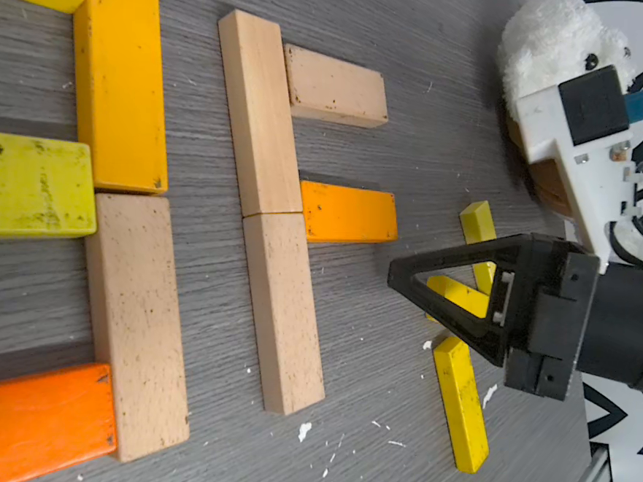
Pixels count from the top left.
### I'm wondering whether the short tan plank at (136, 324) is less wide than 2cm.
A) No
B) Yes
A

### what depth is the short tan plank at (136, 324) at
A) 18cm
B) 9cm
A

